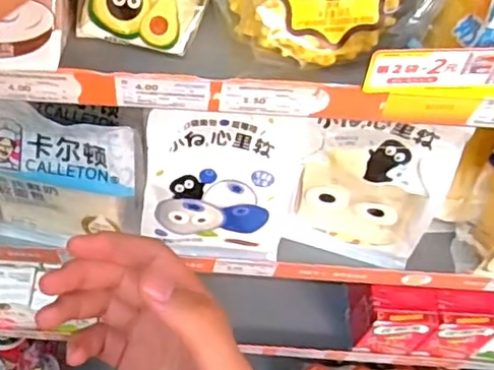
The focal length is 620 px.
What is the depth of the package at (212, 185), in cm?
48.4
